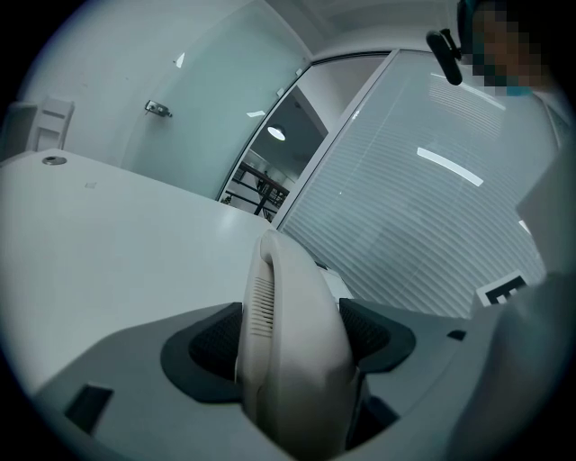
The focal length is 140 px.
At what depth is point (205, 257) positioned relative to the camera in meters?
0.209

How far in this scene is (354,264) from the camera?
45.1cm

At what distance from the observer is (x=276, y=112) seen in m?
2.516

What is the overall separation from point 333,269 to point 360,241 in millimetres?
145

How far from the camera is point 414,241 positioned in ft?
1.125

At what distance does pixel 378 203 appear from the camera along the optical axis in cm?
43.3

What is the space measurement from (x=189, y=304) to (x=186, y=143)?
1.276 metres

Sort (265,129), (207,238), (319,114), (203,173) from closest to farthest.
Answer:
(207,238), (203,173), (319,114), (265,129)

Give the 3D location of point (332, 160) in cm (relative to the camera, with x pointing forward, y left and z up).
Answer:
(57.5, -19.7, 33.0)

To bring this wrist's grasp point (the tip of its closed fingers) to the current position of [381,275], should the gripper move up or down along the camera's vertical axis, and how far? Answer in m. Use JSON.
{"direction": "down", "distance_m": 0.095}

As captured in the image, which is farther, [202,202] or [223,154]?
[223,154]

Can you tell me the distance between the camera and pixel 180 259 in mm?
170

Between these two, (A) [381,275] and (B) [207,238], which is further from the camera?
(A) [381,275]

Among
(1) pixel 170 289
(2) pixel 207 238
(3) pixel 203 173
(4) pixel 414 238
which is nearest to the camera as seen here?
(1) pixel 170 289

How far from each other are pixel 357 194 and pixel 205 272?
0.537 meters

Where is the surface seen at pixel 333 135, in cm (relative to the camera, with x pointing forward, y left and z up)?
(57.2, -21.4, 47.5)

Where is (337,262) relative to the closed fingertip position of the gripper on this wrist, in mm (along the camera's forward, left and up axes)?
(378, -172, -64)

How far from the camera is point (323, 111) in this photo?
158.7 centimetres

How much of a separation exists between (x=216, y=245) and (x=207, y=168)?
1.162 metres

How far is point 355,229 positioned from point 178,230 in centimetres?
51.8

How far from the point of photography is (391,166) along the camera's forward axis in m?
0.415

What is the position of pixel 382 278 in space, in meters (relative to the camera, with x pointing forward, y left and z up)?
(0.386, -0.304, -0.157)

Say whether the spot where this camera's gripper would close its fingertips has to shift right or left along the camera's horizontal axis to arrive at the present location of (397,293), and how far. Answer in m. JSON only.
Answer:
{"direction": "right", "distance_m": 0.335}

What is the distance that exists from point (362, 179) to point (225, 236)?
1.705 ft

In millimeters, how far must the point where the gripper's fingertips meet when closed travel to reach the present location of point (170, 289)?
155

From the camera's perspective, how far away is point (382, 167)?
43.7 centimetres

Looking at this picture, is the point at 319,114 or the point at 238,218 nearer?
the point at 238,218
